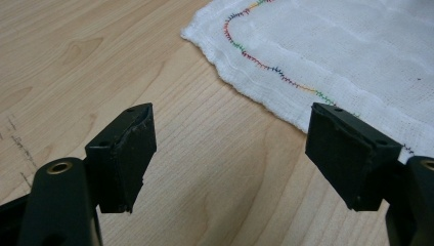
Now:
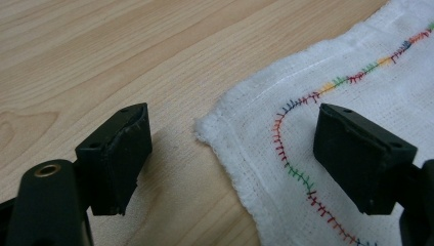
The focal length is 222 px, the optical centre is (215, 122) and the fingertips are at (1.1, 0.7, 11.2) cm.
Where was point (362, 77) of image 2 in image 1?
out of view
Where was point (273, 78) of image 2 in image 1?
[222, 5]
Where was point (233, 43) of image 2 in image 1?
out of view
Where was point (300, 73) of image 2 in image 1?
[238, 2]
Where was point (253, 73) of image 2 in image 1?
[209, 2]
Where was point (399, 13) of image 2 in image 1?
out of view
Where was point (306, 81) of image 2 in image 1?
[240, 3]
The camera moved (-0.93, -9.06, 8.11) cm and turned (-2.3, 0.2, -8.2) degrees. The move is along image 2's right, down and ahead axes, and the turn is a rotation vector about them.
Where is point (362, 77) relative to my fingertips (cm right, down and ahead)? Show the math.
Match in image 1: out of view, so can't triangulate
Depth ~ 12.2 cm
Right of the camera = (x - centre x) * depth / focal length = (362 - 215) * 12.2 / 222 = 8.1 cm
Down from the camera = (y - centre y) * depth / focal length = (77 - 122) * 12.2 / 222 = -2.5 cm
From the fingertips = (right, down, depth) - fingertips = (8.1, -2.5, 12.2) - (1.1, 0.7, 11.2) = (7.0, -3.2, 1.0) cm
Would closing now pinch that exact spot? no
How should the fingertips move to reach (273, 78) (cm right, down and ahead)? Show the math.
Match in image 1: (222, 5)
Lens distortion: small
Without the rotation = (222, 5) rotated by (2.3, -0.2, 8.2) degrees = (239, -4)
Shift in y = -4 - 78 = -82 px
Pixels from centre = -4 - 122 = -126 px
Depth = (focal length * move down - pixels from centre * move ahead) / shift = (222 * (-9.06) - (-126) * 8.11) / (-82) = (-2011.32 - (-1021.86)) / (-82) = -989.46 / (-82) = 12.1 cm
Right of the camera = (x - centre x) * depth / focal length = (273 - 215) * 12.1 / 222 = 3.2 cm
Down from the camera = (y - centre y) * depth / focal length = (78 - 122) * 12.1 / 222 = -2.4 cm
From the fingertips = (right, down, depth) - fingertips = (3.2, -2.4, 12.1) - (1.1, 0.7, 11.2) = (2.1, -3.1, 0.9) cm
Would closing now pinch that exact spot? no
